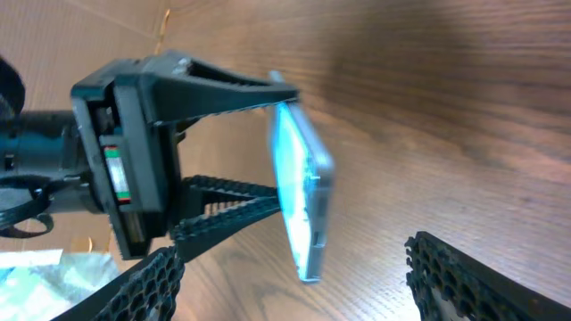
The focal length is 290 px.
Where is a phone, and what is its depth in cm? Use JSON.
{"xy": [304, 166], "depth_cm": 11.8}
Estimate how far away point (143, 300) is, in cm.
7.7
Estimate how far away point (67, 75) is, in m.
0.658
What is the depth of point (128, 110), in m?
0.121
